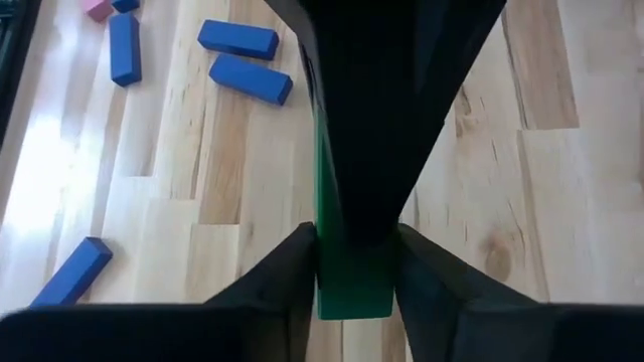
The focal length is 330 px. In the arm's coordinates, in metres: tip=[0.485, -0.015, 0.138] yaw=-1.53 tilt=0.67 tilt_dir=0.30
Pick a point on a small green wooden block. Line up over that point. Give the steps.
Small green wooden block: pixel (356, 269)
Where the gripper would land: (354, 240)
Error right in the image ≈ 0.003 m
Error up in the image ≈ -0.010 m
Image right, in the arm's axes = (cos(yaw), sin(yaw)) = (cos(-1.53), sin(-1.53)) = (0.041, -0.999)
Image up, in the arm's axes = (-sin(yaw), cos(yaw)) = (0.999, 0.041)
Move = error right × image right + error up × image up = 0.003 × (0.041, -0.999) + (-0.010) × (0.999, 0.041) = (-0.010, -0.003) m
New position = tip + move = (0.485, -0.015) + (-0.010, -0.003) = (0.475, -0.018) m
Distance to move = √((-0.010)² + (-0.003)²) = 0.010 m
Lined up before moving (within 0.02 m)? 0.010 < 0.02, so yes
